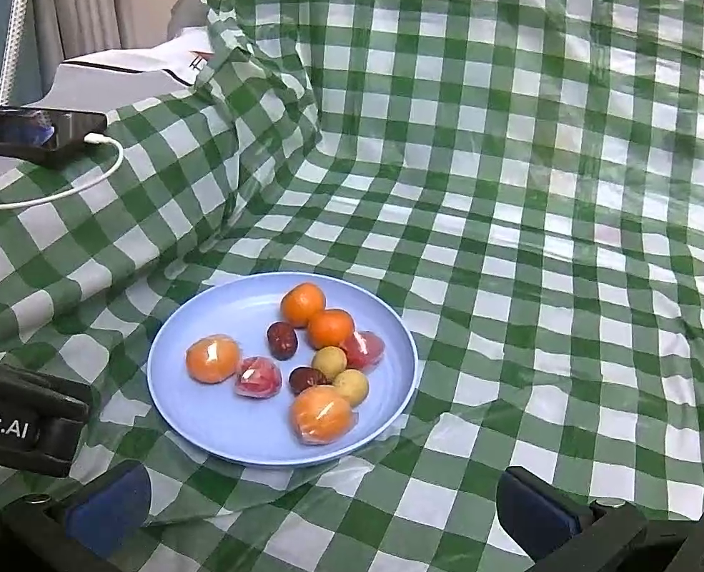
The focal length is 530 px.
Checking: how far is point [539, 183] from my camera right now?
about 612 mm
Checking: how far is point [149, 53] from my camera right now?
about 536 mm
Checking: how far is point [624, 552] from my camera right now?
about 70 mm
Checking: how far is point [447, 111] from my camera right now?
about 635 mm
Checking: how far is point [482, 34] from my camera right now?
about 600 mm
Checking: how far is point [329, 139] from my camera right now?
about 681 mm
Find the distance between point [149, 53] and point [329, 139].
about 256 mm
need distance point [624, 552] to point [539, 183]
about 596 mm
